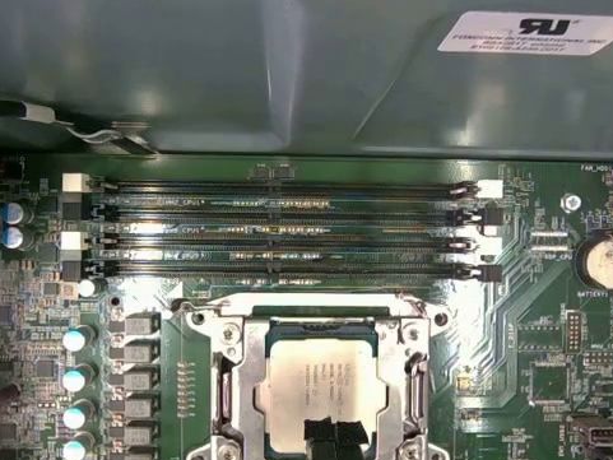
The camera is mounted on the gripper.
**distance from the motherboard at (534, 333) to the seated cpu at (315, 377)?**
About 3.6 inches apart.

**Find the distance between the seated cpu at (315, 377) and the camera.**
7.4 inches.

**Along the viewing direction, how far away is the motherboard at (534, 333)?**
It's roughly 8.0 inches from the lens.

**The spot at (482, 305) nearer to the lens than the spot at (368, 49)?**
No

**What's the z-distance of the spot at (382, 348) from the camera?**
It's 7.5 inches away.

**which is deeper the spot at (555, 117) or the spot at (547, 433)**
The spot at (547, 433) is deeper.

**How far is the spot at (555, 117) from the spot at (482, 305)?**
Best guess: 3.3 inches.

